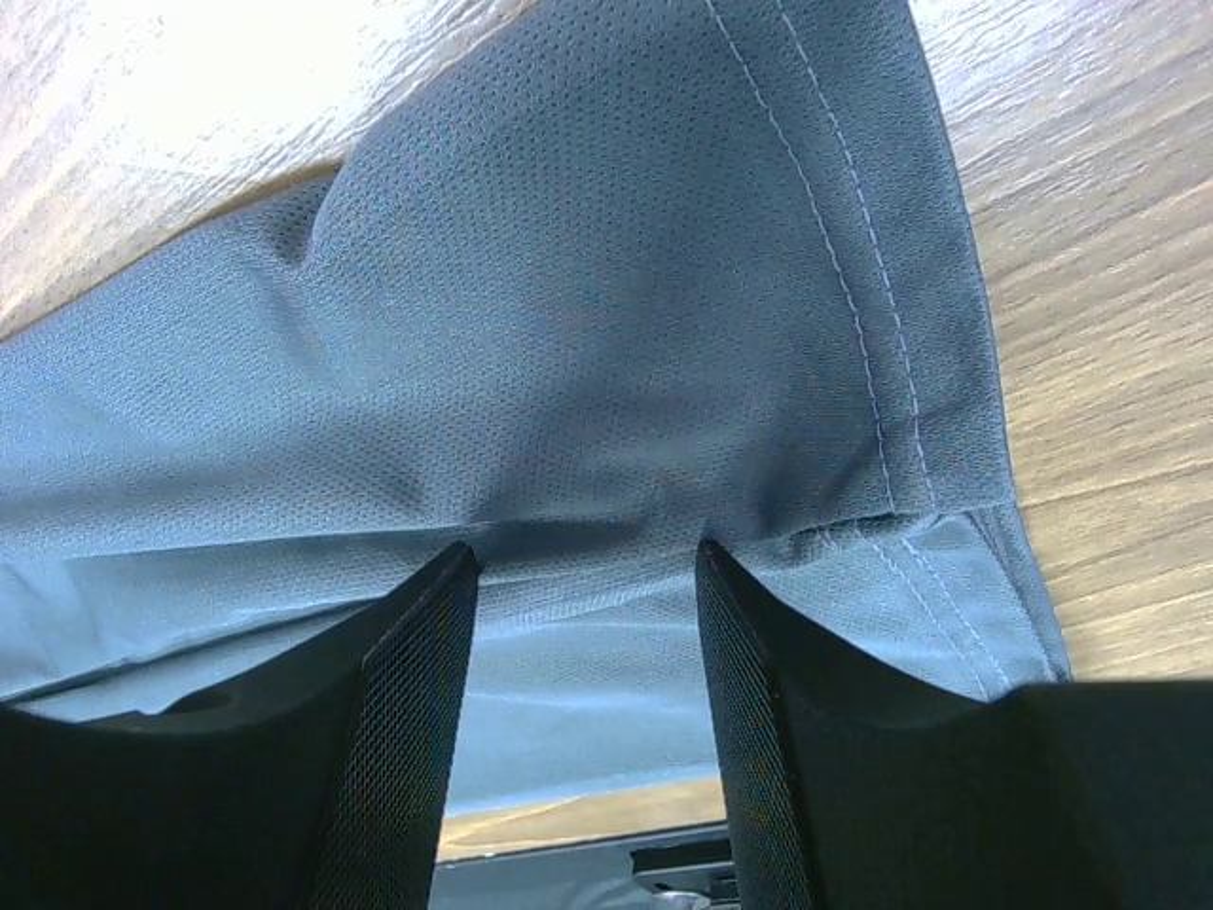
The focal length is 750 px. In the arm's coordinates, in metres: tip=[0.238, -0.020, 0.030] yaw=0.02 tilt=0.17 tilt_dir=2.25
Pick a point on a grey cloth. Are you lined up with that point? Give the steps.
Grey cloth: at (637, 294)
Spot straight below the gripper: (586, 525)
Offset right in the picture ≈ 0.010 m
Offset up in the picture ≈ 0.051 m
Picture right, in the arm's axes = (cos(yaw), sin(yaw)) = (cos(0.02), sin(0.02)) = (1.000, 0.020)
Picture up, in the arm's axes = (-sin(yaw), cos(yaw)) = (-0.020, 1.000)
Move = offset right * picture right + offset up * picture up = 0.010 * (1.000, 0.020) + 0.051 * (-0.020, 1.000) = (0.009, 0.051) m
Goal = tip + move = (0.238, -0.020) + (0.009, 0.051) = (0.247, 0.031) m
Length of the move = sqrt(0.009^2 + 0.051^2) = 0.052 m
Lined up (within 0.02 m)? 0.052 >= 0.02, so no
